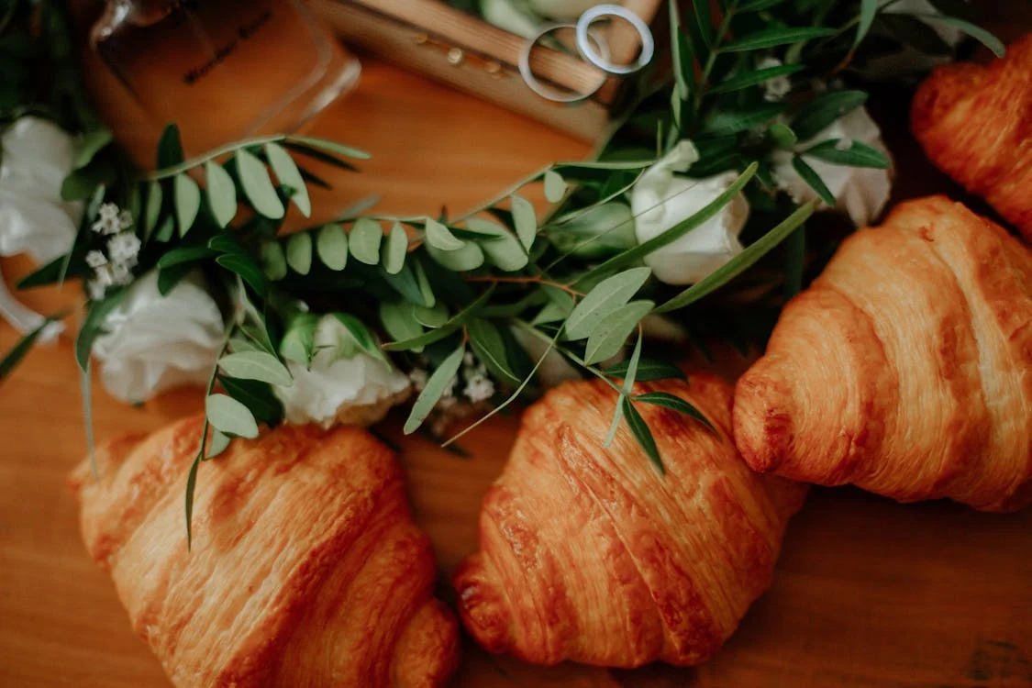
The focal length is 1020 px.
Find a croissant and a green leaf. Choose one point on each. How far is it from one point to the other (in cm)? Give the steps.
Croissant: pixel (621, 533), depth: about 26.3 cm
Green leaf: pixel (740, 260), depth: about 24.9 cm
Offset in the image plane: about 7.5 cm
Depth offset = 26.3 - 24.9 = 1.4 cm
Distance = sqrt(offset in the image plane^2 + depth offset^2) = sqrt(7.5^2 + 1.4^2) = 7.6 cm
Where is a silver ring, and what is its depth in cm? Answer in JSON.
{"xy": [549, 90], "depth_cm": 29.1}
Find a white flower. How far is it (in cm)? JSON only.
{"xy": [678, 206], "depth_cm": 27.0}
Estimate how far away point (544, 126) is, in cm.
32.9
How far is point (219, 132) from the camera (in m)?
0.332
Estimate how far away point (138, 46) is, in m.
0.309
